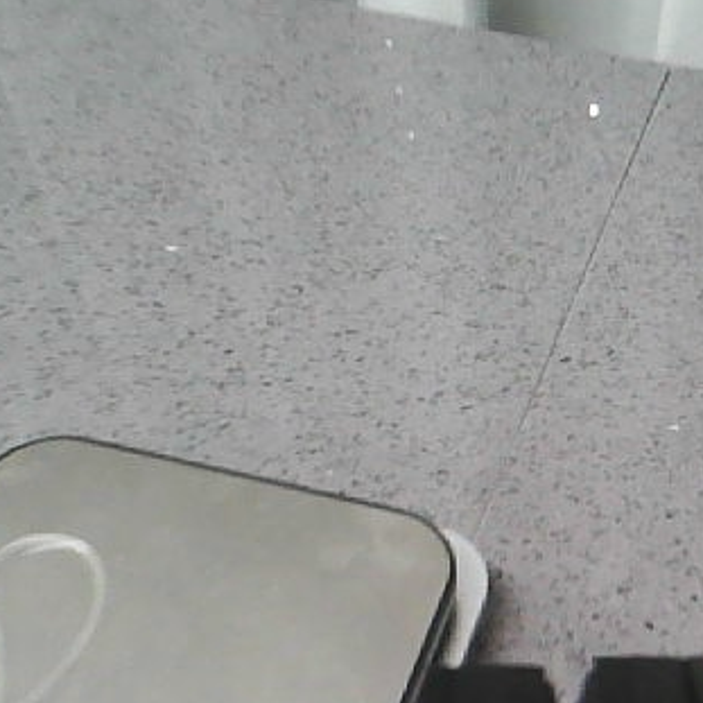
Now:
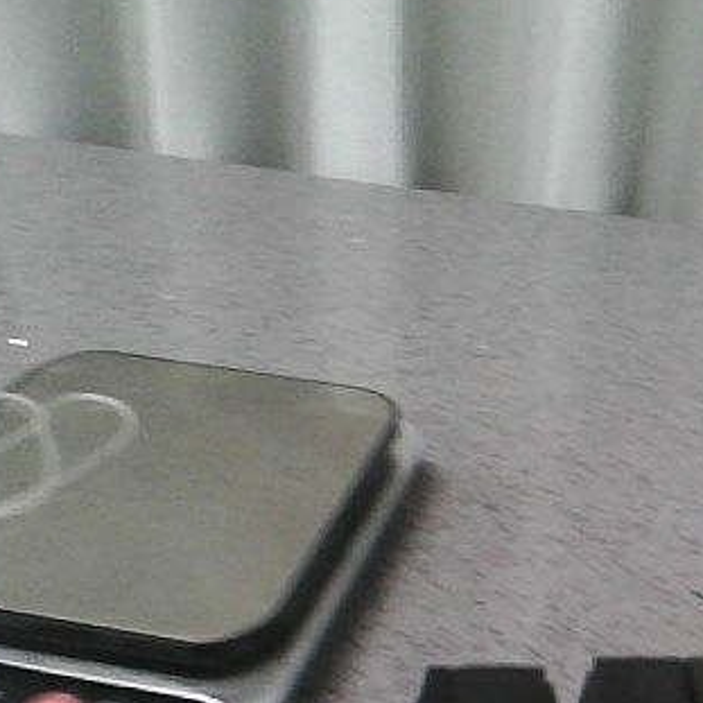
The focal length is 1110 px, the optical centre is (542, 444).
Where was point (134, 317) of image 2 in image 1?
[130, 288]
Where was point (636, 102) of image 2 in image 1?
out of view
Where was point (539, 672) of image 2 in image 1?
on the gripper
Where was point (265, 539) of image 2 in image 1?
out of view
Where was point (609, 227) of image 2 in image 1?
out of view
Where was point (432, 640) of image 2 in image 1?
out of view
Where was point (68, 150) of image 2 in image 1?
out of view
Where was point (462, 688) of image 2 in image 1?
on the gripper
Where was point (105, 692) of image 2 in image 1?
out of view
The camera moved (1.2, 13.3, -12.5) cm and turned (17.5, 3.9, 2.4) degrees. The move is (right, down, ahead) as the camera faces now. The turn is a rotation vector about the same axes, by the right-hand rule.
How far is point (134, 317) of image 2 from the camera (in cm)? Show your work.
In image 1: (130, 288)
Lens distortion: small
With the camera's turn undone = (130, 288) rotated by (-17.5, -3.9, -2.4) degrees = (39, 650)
Parallax in y = 650 − 317 = 333 px
Pixels from centre = 650 − 444 = 206 px
Depth = (focal length × move down − pixels from centre × move ahead) ÷ parallax = (1110 × 13.3 − 206 × (-12.5)) ÷ 333 = (14763 − (-2575)) ÷ 333 = 17338 ÷ 333 = 52.1 cm
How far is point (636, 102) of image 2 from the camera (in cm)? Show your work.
In image 1: out of view, so can't triangulate
Depth ≈ 69.1 cm
